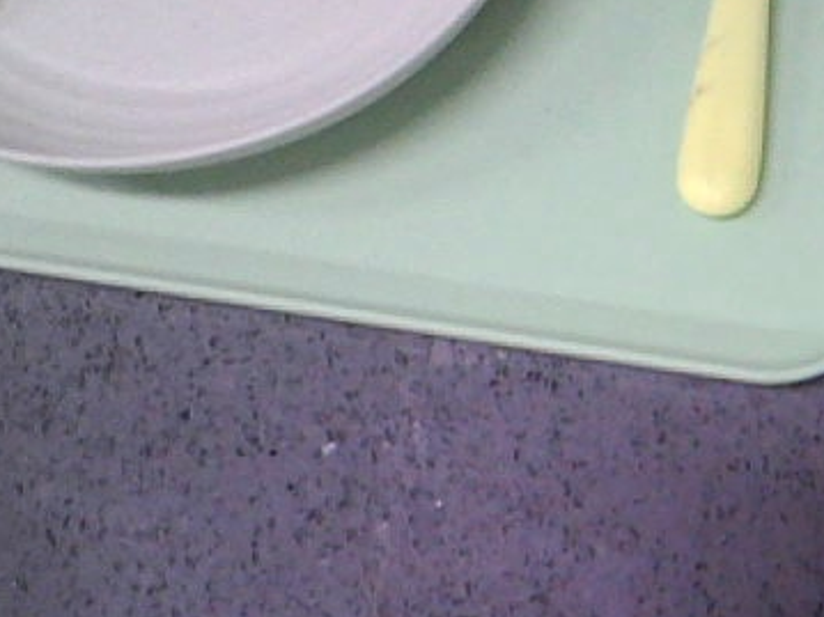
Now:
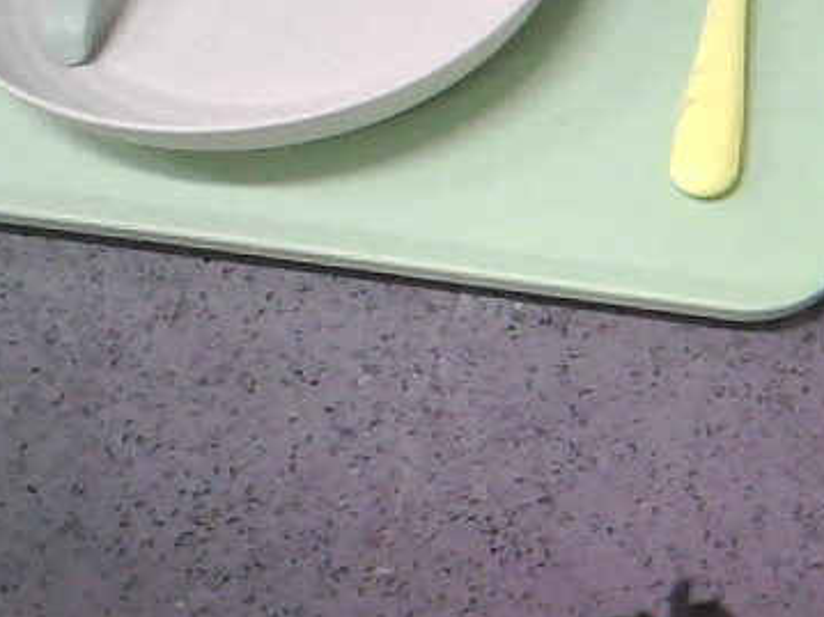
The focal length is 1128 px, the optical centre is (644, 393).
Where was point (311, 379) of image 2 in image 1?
[269, 448]
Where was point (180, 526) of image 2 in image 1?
out of view
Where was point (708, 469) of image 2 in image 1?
[718, 560]
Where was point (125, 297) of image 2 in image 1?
[49, 342]
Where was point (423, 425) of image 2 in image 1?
[398, 506]
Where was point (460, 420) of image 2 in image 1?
[439, 501]
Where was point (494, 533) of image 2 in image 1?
out of view
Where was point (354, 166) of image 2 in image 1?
[304, 168]
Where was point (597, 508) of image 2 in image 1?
[595, 607]
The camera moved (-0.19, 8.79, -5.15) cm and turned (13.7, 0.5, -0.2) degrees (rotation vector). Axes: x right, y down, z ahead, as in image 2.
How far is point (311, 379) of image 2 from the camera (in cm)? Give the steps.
Same point in image 1: (269, 448)
Lens distortion: small
Corrected for the turn = (269, 448) rotated by (-13.7, -0.5, 0.2) degrees = (241, 726)
Shift in y = 726 - 379 = 347 px
Pixels from centre = 726 - 393 = 333 px
Depth = (focal length * move down - pixels from centre * move ahead) / shift = (1128 * 8.79 - 333 * (-5.15)) / 347 = (9915.12 - (-1714.95)) / 347 = 11630.07 / 347 = 33.5 cm
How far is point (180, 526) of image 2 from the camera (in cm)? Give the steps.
Same point in image 1: out of view, so can't triangulate
Estimated depth ≈ 31.4 cm
